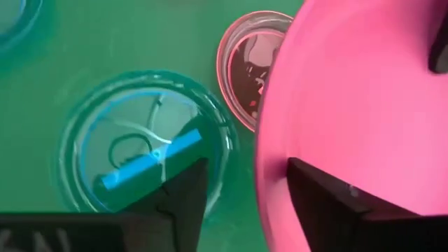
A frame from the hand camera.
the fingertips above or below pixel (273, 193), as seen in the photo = Above.
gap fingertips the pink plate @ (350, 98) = 0.075 m.
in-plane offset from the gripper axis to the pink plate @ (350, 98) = Right by 0.062 m, up by 0.026 m.
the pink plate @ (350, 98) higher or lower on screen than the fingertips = Higher.
